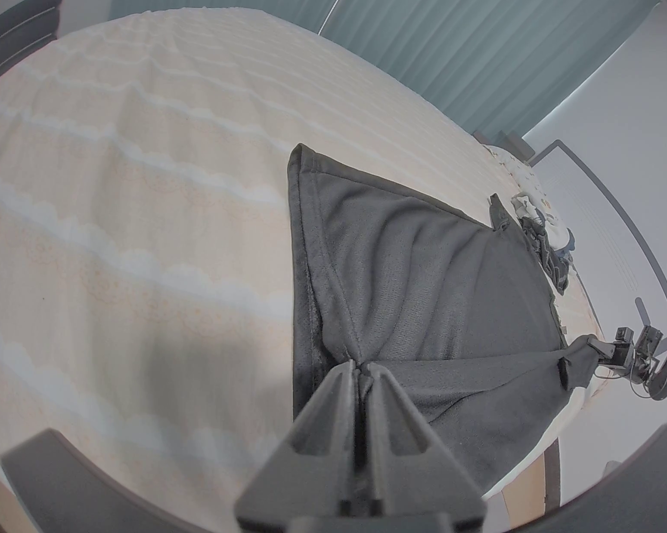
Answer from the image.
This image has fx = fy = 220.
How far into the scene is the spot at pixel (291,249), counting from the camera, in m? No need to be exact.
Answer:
Roughly 0.15 m
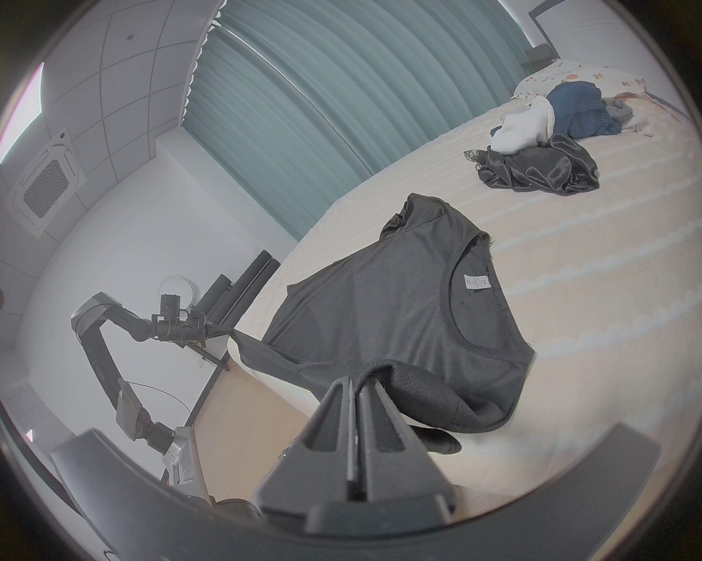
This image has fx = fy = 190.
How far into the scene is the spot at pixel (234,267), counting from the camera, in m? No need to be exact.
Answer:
Roughly 2.20 m
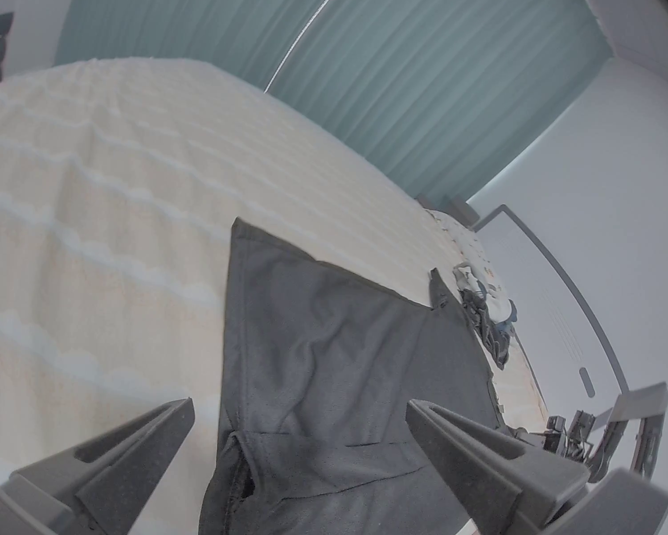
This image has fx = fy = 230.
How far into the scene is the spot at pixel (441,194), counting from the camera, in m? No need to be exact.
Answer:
Roughly 1.88 m
